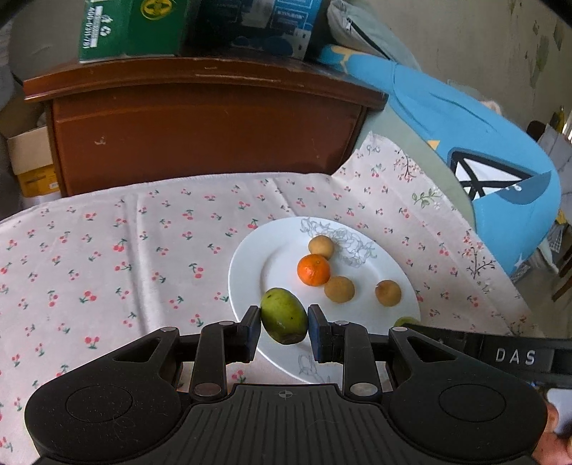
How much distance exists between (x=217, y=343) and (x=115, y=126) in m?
0.283

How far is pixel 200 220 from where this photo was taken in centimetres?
28.7

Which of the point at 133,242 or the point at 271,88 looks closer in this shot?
the point at 133,242

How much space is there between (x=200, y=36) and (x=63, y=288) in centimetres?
49.8

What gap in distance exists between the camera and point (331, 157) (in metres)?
0.417

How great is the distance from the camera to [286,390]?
61mm

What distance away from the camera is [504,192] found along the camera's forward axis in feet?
0.730

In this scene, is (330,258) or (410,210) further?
(410,210)

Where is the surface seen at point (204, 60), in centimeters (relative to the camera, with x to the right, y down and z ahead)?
(-8.5, -19.2, 21.6)

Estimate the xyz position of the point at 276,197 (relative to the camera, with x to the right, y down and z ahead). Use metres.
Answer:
(-0.014, -0.067, 0.353)

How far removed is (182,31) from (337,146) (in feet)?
0.949

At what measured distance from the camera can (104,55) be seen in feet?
0.544

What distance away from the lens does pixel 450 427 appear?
0.041m

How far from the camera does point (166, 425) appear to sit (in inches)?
1.75

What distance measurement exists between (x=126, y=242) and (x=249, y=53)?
1.070 ft

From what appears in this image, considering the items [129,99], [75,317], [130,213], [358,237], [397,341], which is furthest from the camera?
[358,237]

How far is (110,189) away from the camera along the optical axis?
27.7 cm

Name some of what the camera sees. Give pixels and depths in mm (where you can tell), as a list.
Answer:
- blue cushion [482,150]: 237 mm
- brown wooden cabinet [200,125]: 286 mm
- white plate [250,265]: 250 mm
- green carton [132,28]
- orange tangerine [313,269]: 248 mm
- green mango [284,316]: 139 mm
